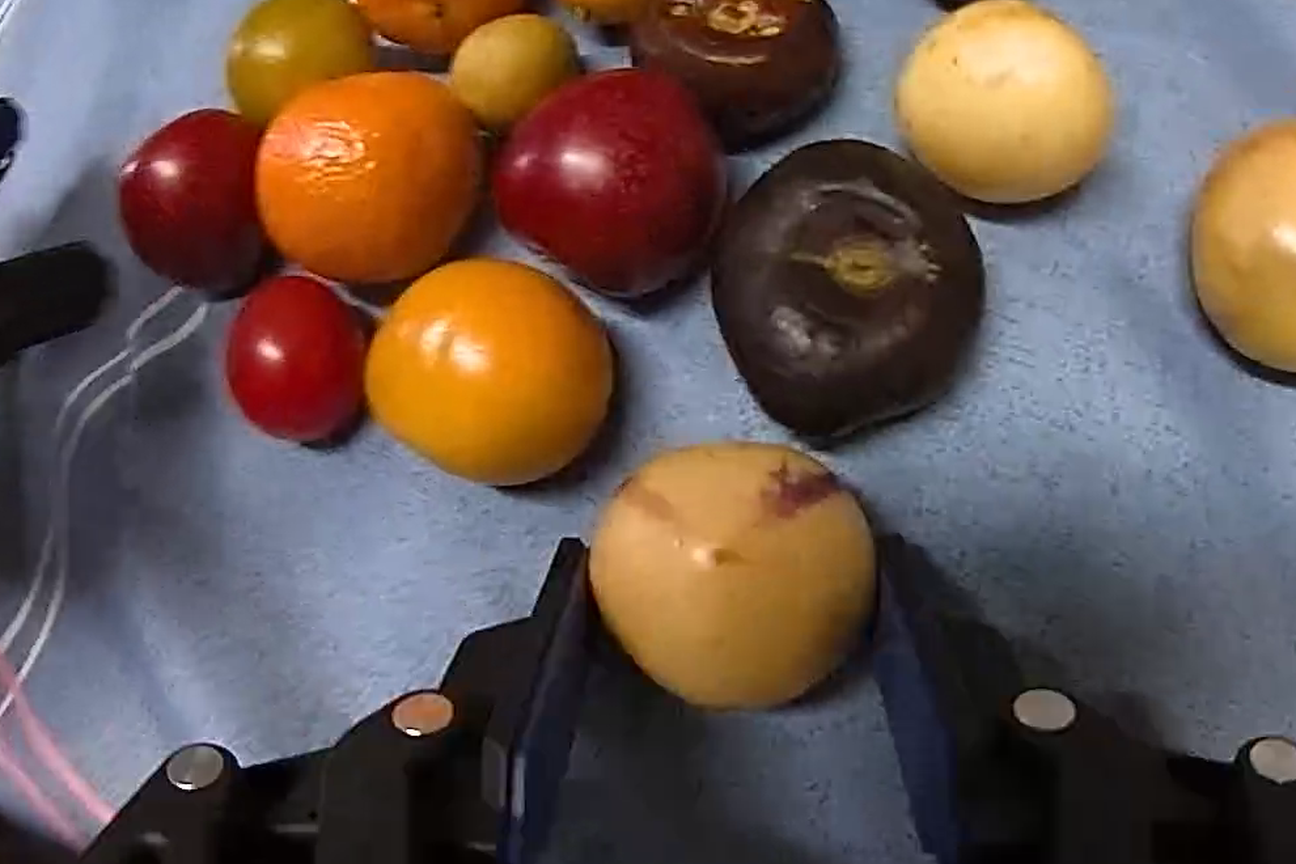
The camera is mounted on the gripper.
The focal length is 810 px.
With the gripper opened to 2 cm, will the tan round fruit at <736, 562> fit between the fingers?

no

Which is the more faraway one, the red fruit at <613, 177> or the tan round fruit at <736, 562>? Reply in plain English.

I'd go with the red fruit.

